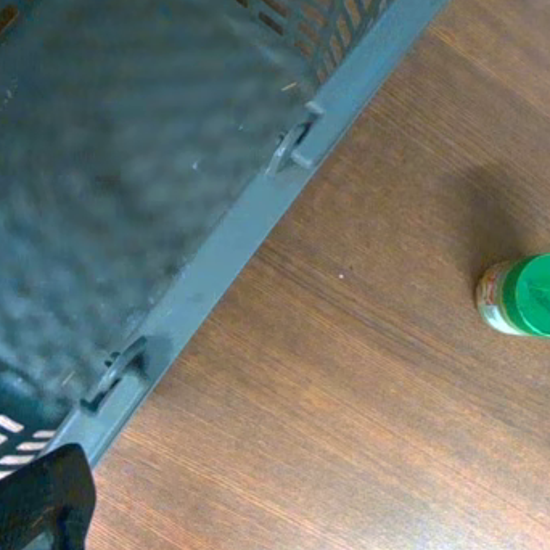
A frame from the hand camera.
Q: By how much, and which way, is the jar off to the side of the gripper? Use cm.
A: right by 14.2
Q: How far forward must the end effector still travel before its fingertips draw even with the jar? Use cm. Leave out the unit.
A: 29.1
